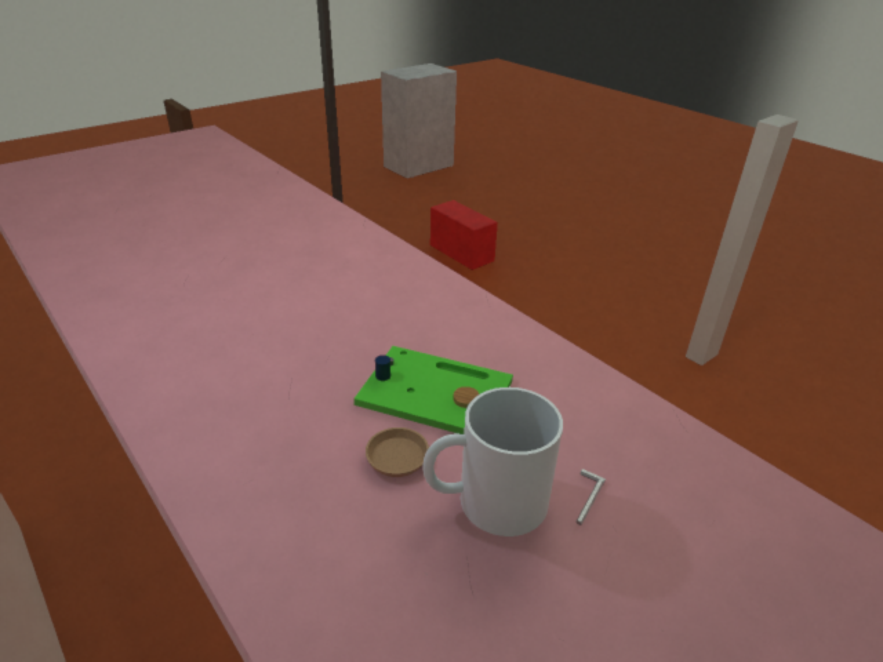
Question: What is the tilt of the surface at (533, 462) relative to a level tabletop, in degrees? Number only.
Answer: 90

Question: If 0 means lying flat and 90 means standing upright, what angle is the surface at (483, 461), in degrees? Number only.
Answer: 90

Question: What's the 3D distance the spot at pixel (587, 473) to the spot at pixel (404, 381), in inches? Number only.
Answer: 9.0

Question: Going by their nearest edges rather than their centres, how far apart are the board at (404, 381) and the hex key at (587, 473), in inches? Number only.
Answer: 4.0

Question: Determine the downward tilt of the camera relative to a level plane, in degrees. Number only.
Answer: 35

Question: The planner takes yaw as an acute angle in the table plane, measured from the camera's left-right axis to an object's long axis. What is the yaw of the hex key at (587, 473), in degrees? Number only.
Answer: 58

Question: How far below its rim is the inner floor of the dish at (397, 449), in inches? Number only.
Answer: 0.4

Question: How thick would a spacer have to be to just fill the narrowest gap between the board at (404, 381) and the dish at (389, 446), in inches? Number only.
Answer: 0.9

